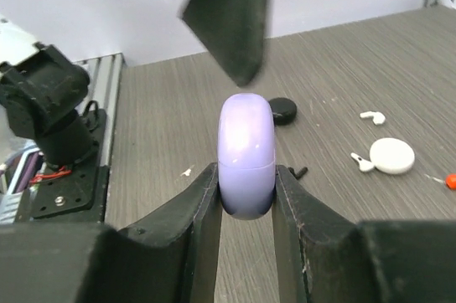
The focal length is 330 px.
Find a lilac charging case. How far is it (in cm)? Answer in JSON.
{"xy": [246, 138], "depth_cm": 11.1}
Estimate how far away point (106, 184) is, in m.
0.413
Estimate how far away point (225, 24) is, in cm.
13.5
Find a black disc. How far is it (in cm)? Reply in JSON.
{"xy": [283, 107], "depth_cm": 46.3}
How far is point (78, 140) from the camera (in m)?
0.416
